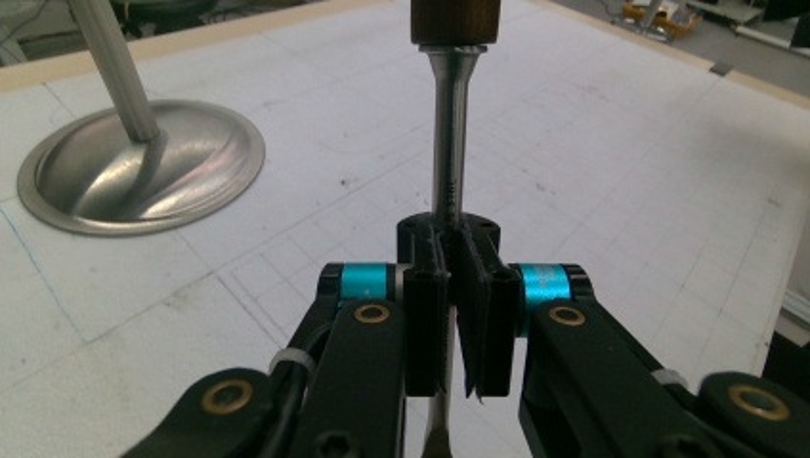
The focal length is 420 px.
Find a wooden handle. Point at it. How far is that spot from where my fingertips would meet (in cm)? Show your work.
Where the fingertips would meet: pixel (440, 255), depth ≈ 11.4 cm
Wooden handle: pixel (451, 23), depth ≈ 8.2 cm
Ahead = object depth - fingertip depth = 8.2 - 11.4 = -3.2 cm
Right of the fingertips ≈ 0.0 cm
Down from the fingertips ≈ -4.8 cm
Straight-line distance = sqrt(ahead^2 + right^2 + down^2) = sqrt((-3.2)^2 + 0.0^2 + (-4.8)^2) = 5.8 cm
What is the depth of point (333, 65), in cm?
41.0
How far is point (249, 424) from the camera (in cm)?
5.2
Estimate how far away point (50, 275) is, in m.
0.216
